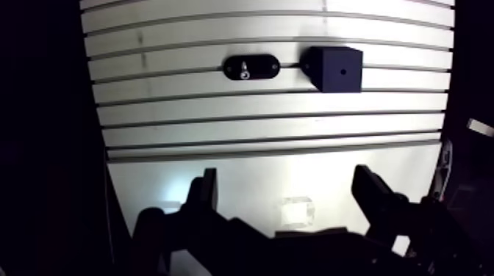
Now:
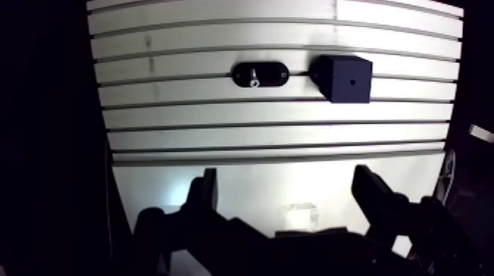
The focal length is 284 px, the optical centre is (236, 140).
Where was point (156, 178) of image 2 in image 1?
[152, 174]
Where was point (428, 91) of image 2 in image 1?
[421, 81]
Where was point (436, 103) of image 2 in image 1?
[430, 92]
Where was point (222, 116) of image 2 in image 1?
[215, 110]
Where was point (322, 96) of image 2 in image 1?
[314, 87]
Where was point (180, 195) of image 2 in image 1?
[177, 192]
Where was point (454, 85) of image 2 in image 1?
[448, 75]
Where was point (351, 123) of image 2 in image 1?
[344, 114]
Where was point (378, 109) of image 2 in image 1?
[370, 100]
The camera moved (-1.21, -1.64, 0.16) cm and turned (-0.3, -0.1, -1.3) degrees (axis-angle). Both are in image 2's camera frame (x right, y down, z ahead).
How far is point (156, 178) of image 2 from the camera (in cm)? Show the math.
In image 1: (152, 174)
Lens distortion: small
Without the rotation = (152, 174) rotated by (0.3, 0.1, 1.3) degrees = (152, 171)
Shift in y = 171 - 178 = -7 px, too small to triangulate
Estimated depth ≈ 58.7 cm
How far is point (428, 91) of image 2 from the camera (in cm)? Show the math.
In image 1: (421, 81)
Lens distortion: too large to triangulate
Estimated depth ≈ 51.3 cm
